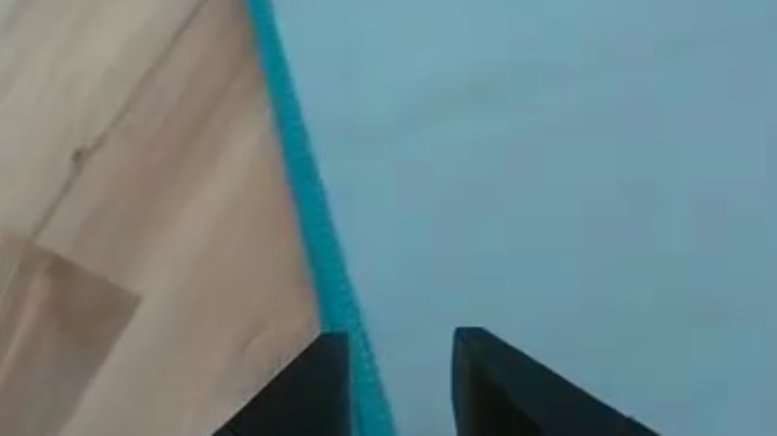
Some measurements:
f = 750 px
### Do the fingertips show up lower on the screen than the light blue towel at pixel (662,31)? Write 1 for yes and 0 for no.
1

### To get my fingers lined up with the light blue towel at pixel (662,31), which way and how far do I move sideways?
Right by 6.5 cm

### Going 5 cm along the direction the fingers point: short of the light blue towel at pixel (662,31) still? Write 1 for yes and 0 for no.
1

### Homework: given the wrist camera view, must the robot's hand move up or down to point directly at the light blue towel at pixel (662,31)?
Up

